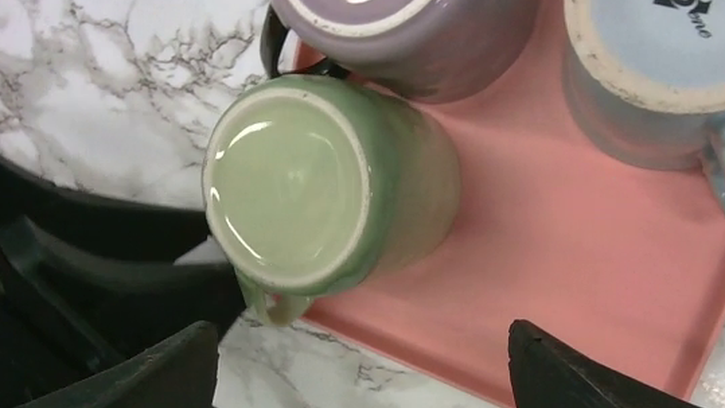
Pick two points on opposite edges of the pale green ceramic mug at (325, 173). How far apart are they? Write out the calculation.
Physical size: about 7.6 cm
Opposite edges: (279, 78), (373, 273)
Size in pixels = sqrt((373 - 279)^2 + (273 - 78)^2) = 216 px
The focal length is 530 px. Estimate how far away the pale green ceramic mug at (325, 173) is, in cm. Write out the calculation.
Distance from the camera = focal length * physical size / size in pixels = 530 * 7.6 / 216 = 18.6 cm
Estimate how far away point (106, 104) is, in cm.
33.8
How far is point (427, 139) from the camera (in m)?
0.22
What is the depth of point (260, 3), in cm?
28.3
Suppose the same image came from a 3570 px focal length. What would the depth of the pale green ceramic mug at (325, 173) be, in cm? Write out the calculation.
Distance from the camera = focal length * physical size / size in pixels = 3570 * 7.6 / 216 = 125.6 cm
